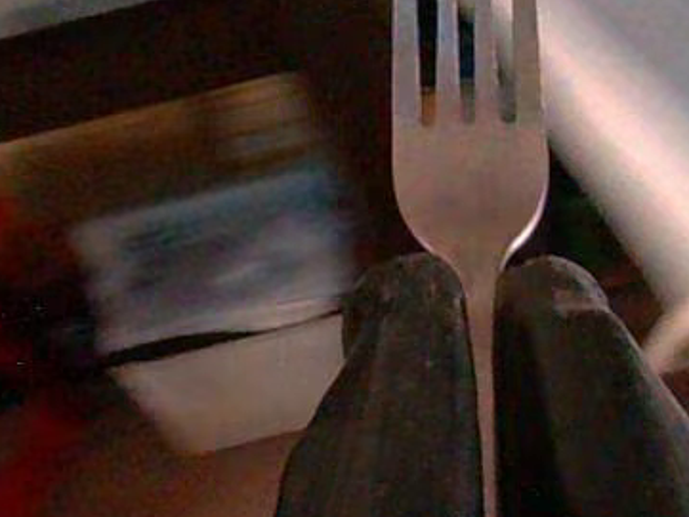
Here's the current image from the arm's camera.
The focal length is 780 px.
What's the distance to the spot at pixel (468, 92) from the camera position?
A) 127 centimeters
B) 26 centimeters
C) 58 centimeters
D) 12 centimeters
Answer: D)
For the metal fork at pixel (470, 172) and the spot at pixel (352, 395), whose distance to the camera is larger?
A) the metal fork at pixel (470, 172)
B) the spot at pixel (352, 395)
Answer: A)
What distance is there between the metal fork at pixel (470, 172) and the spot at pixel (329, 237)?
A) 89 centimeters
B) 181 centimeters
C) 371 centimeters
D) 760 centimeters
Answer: A)
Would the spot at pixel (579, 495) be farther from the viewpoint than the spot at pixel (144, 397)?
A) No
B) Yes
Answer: A)
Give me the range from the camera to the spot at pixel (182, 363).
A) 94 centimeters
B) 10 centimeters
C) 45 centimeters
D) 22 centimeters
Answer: A)
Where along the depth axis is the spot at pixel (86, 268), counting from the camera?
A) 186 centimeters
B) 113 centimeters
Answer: B)
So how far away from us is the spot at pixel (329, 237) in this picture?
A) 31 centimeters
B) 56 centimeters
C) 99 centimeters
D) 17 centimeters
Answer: C)
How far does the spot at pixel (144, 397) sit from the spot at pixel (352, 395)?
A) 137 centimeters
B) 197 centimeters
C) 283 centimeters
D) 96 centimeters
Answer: D)
